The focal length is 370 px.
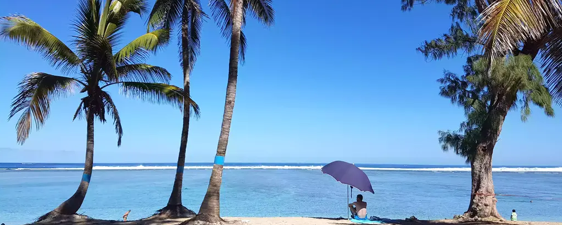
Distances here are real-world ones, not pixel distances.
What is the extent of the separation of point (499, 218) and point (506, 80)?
3.96 metres

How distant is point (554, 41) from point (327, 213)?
1158 centimetres

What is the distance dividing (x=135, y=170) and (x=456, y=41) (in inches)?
2216

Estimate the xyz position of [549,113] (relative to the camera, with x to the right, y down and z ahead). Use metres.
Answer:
(8.34, 0.04, 11.41)

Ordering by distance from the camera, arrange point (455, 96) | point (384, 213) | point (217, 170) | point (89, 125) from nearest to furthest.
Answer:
point (217, 170)
point (89, 125)
point (455, 96)
point (384, 213)

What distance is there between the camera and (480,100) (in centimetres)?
1281

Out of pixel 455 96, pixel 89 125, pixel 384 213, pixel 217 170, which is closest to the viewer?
pixel 217 170

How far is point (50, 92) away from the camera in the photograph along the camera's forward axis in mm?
9285

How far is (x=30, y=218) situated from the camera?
13451 mm

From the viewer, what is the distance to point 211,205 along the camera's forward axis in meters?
8.40

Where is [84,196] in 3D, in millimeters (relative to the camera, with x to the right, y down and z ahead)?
(-5202, 2221, 9714)

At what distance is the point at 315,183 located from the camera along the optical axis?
109 feet

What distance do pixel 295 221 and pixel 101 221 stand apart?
506 cm

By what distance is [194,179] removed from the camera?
3822cm

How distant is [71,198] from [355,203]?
768cm

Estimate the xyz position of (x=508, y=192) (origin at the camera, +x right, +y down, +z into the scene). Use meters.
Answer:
(16.08, 5.68, 26.01)

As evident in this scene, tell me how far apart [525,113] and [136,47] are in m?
11.7

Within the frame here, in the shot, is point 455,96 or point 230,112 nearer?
point 230,112

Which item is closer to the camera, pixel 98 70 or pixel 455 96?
pixel 98 70

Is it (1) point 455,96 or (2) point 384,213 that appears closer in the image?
(1) point 455,96

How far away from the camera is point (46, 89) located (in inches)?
356

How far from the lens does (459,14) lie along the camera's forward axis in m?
12.4

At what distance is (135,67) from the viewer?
35.0ft
